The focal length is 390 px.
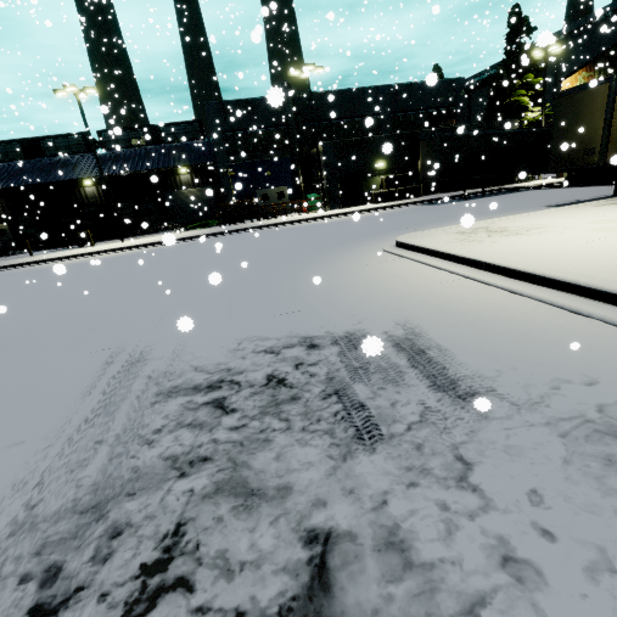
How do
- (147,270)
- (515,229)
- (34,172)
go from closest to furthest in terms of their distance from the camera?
(515,229), (147,270), (34,172)

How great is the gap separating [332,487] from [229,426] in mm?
1393

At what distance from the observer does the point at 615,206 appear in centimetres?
1202

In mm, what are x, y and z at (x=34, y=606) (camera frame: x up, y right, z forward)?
(-1723, -1571, 2225)

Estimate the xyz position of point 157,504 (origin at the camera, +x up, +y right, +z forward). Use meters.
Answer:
(-1.46, -1.11, 2.86)

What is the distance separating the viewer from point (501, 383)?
3.67 m

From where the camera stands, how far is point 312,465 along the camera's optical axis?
9.81 feet

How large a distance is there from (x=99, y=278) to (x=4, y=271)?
12.7m

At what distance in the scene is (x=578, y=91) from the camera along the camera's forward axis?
564 inches

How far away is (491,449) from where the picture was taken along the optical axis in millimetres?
2811

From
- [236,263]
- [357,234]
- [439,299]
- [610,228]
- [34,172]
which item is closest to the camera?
[439,299]

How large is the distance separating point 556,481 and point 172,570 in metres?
2.50

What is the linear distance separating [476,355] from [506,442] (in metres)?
1.58

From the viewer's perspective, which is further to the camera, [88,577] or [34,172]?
[34,172]

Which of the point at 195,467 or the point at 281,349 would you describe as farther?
the point at 281,349

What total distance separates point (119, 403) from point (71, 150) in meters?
48.8

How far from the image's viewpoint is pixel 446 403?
11.5ft

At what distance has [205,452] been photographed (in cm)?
340

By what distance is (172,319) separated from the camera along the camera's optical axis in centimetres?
793

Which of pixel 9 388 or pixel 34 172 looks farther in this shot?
pixel 34 172

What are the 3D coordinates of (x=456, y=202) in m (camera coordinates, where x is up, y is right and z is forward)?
(6.79, 9.69, 25.25)

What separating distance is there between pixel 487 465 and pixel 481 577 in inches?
35.0

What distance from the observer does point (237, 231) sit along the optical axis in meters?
26.7
